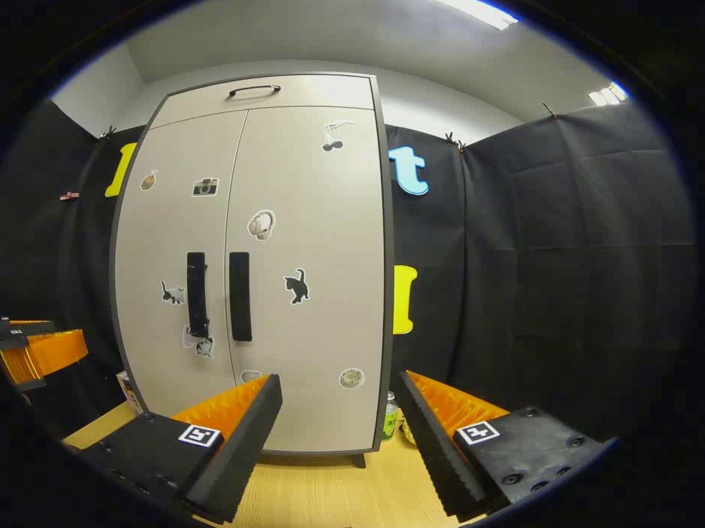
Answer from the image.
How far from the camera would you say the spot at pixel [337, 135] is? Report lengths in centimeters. Estimated at 38.2 cm.
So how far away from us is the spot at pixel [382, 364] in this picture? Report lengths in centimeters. Depth: 37.6 cm.
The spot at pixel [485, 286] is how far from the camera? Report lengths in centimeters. Roughly 95.4 cm.
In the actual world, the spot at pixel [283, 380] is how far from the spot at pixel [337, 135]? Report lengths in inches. Just about 19.5 in.
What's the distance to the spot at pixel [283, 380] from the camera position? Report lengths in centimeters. Estimated at 35.0 cm.
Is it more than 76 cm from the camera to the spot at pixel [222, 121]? No.
